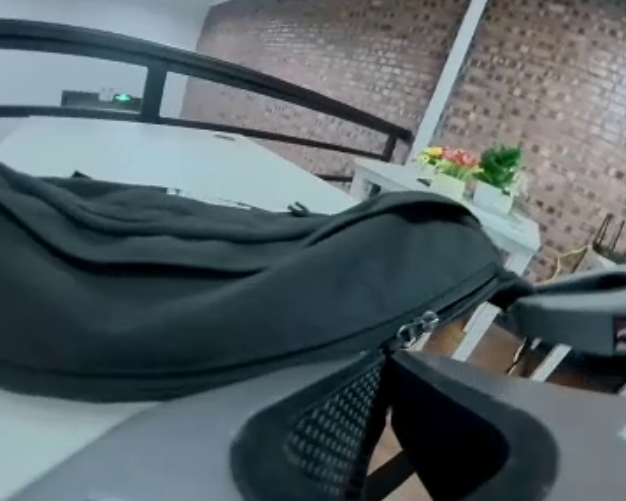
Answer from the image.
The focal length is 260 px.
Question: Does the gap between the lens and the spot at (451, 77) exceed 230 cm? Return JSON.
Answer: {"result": false}

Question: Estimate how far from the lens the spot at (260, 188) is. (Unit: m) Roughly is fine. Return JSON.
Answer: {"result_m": 0.44}

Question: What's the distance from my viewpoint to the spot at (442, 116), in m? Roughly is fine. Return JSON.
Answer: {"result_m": 1.51}

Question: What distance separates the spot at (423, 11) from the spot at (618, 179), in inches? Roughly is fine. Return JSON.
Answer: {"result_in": 73}

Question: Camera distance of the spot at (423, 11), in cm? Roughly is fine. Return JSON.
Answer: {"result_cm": 144}

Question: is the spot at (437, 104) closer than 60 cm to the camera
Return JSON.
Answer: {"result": false}

